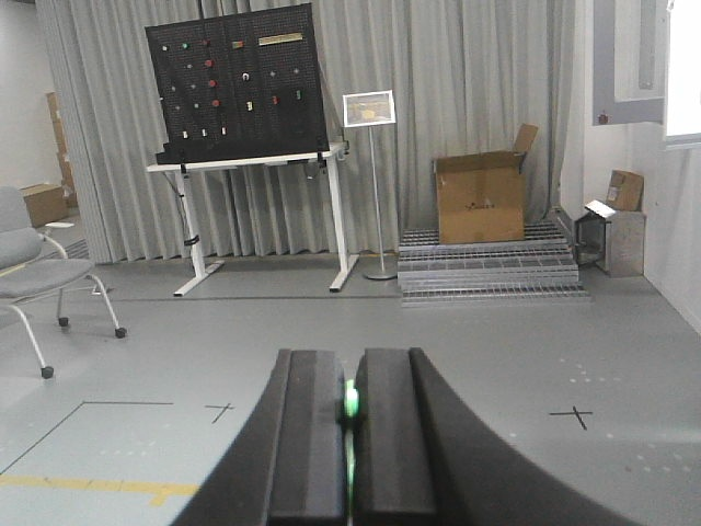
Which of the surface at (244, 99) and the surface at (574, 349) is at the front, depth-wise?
The surface at (574, 349).

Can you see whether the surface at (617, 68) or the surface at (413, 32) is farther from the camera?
The surface at (413, 32).

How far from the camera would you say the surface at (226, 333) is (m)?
About 2.78 m.

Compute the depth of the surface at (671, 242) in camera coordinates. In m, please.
About 2.55 m.

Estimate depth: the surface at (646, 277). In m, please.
About 2.91 m.

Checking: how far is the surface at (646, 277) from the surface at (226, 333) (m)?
About 2.23 m.

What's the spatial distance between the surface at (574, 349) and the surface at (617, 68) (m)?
About 1.38 m.

